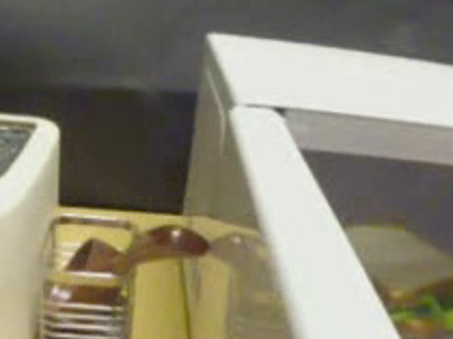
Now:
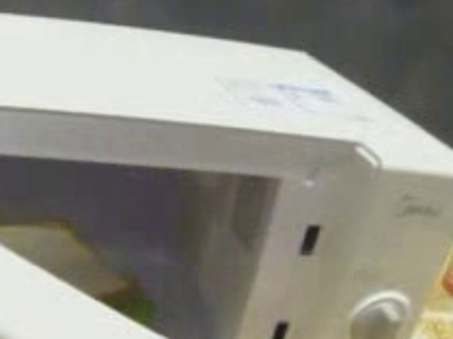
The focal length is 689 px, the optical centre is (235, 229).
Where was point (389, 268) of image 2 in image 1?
out of view
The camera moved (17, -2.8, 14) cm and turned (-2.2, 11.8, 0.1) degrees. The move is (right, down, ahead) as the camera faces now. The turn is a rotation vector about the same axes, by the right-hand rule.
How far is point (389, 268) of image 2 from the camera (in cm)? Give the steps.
Match in image 1: out of view, so can't triangulate
Depth ≈ 44.2 cm
